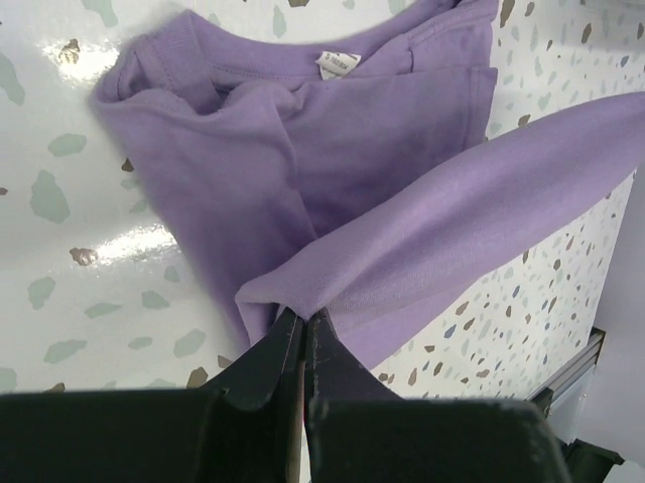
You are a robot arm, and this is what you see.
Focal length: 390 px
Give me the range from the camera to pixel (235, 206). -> 20.3 cm
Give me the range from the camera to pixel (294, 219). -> 22.7 cm
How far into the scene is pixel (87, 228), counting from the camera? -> 17.5 cm
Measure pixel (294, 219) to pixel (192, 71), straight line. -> 9.2 cm
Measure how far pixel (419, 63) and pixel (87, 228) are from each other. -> 21.5 cm
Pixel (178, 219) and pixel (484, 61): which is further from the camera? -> pixel (484, 61)
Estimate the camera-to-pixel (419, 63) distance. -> 25.2 cm
